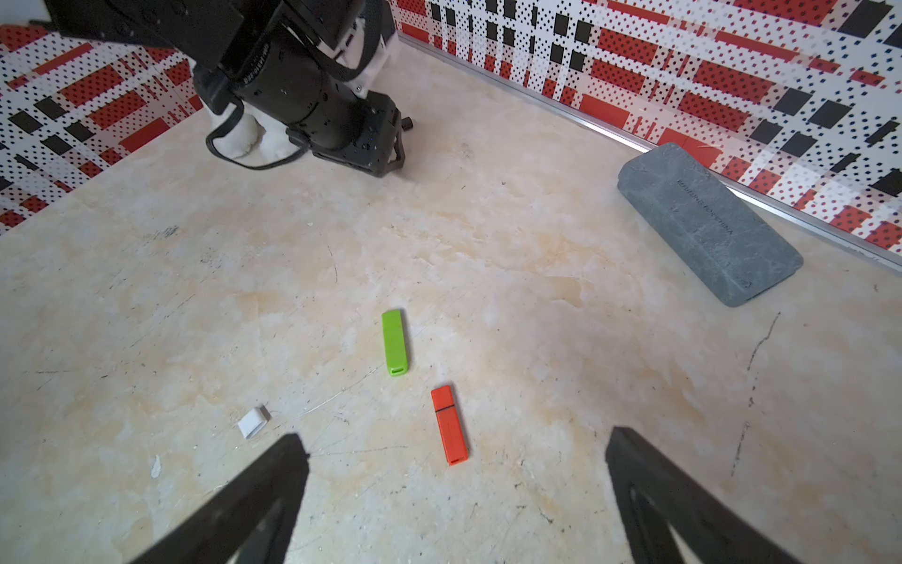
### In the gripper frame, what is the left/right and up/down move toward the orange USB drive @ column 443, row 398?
1.1 centimetres to the left, 11.7 centimetres down

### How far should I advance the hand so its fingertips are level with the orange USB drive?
About 13.5 centimetres

